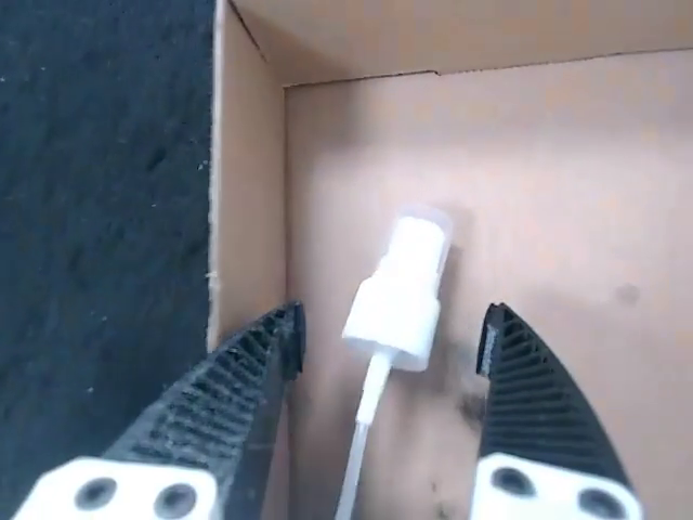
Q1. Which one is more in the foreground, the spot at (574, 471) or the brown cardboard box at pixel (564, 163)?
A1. The spot at (574, 471) sits closer.

